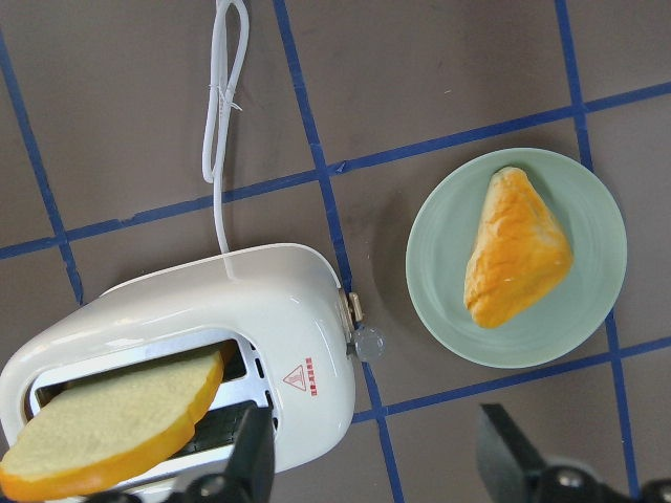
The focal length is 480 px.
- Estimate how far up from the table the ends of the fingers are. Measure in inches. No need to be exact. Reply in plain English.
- To bring its tips level with the table, the hand must descend 12 inches.
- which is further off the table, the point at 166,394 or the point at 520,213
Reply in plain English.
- Of the point at 166,394 and the point at 520,213, the point at 166,394 is higher.
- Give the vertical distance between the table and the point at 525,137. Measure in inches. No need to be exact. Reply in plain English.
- Relative to the table, the height of the point at 525,137 is 0 inches.
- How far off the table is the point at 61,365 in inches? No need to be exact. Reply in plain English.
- The point at 61,365 is 6 inches above the table.
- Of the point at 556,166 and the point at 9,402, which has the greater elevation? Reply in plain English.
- The one that's higher is the point at 9,402.
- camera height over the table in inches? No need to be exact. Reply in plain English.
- The lens's height over the table is 18 inches.
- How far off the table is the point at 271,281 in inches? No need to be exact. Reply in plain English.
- Measured up from the table, the point at 271,281 is at 6 inches.
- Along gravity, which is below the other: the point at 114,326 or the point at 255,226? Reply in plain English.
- The one that's lower is the point at 255,226.
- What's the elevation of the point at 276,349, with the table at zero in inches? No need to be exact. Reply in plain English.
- The point at 276,349 is 6 inches above the table.
